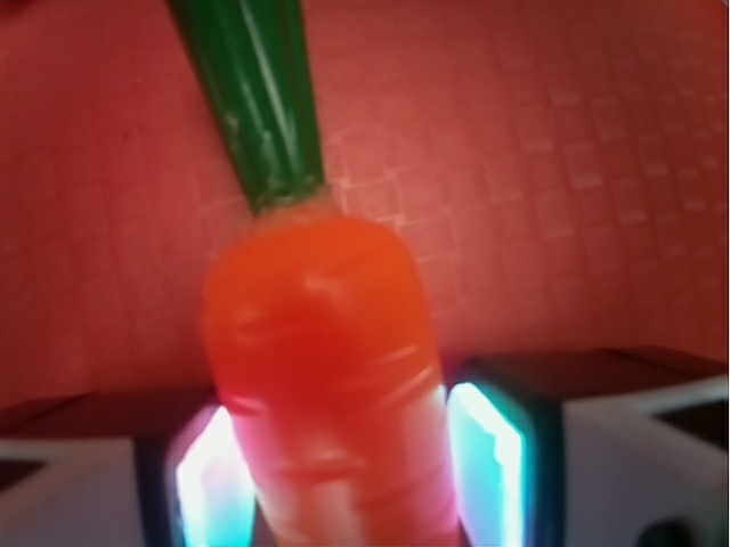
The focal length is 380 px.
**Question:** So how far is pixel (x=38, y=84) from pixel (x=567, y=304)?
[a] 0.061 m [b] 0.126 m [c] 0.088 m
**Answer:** [b] 0.126 m

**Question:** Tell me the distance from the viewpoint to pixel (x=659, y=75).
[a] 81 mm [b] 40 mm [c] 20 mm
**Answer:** [a] 81 mm

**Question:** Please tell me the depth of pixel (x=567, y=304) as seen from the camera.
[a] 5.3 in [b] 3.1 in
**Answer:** [b] 3.1 in

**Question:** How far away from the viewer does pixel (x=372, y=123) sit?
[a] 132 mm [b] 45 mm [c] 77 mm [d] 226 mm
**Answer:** [c] 77 mm

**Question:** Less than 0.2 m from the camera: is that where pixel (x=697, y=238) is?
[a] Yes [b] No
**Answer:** [a] Yes

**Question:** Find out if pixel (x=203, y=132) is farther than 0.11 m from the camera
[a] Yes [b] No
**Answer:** [b] No

